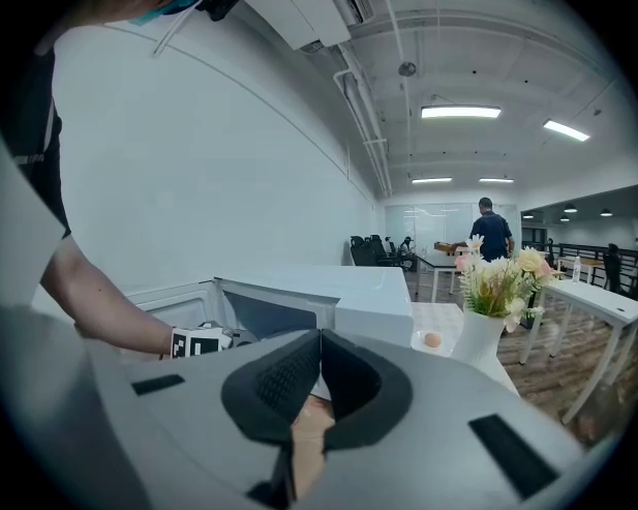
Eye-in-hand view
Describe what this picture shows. A gripper with black jaws is in front of an open white box-like appliance, with a person's arm at the left, a white vase of flowers at the right, and someone standing by a table in the background of a large office-like room.
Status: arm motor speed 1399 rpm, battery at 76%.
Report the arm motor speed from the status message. 1399 rpm
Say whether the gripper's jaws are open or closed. The gripper looks closed, with its black jaw tips together.
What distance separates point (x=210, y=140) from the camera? 0.59 metres
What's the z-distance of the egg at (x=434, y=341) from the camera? 0.38 metres
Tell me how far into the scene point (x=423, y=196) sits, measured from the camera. 4.19 metres
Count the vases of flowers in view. Just one.
